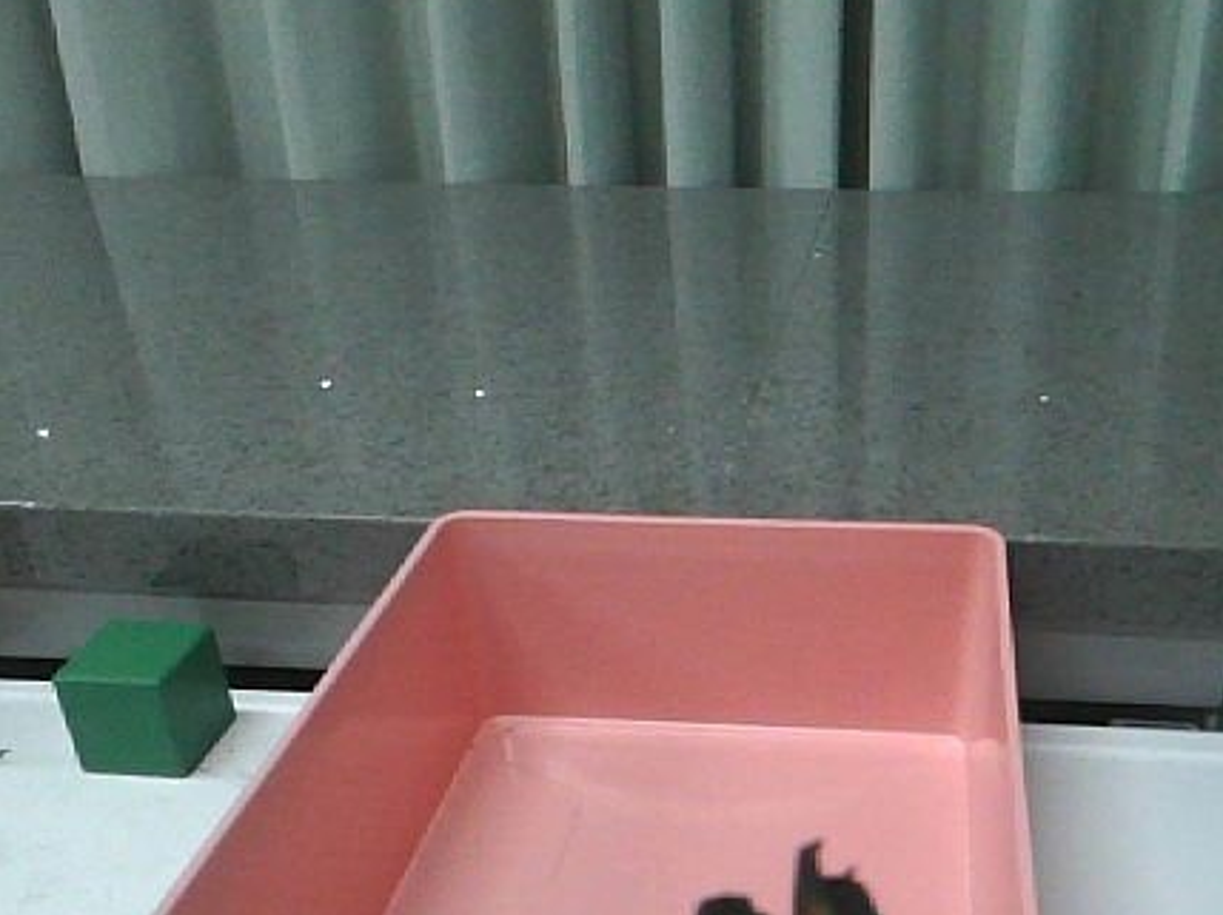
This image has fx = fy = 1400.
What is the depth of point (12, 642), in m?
0.675
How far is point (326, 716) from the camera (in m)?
0.476
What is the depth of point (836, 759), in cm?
60.8
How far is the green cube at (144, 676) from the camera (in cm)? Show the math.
True span ≈ 6.6 cm
Edge pixels: (140, 774), (147, 624)
Apparent span = √((147 − 140)² + (774 − 624)²) = 150 px
Distance = focal length × true span / apparent span = 1400 × 6.6 / 150 = 61.6 cm
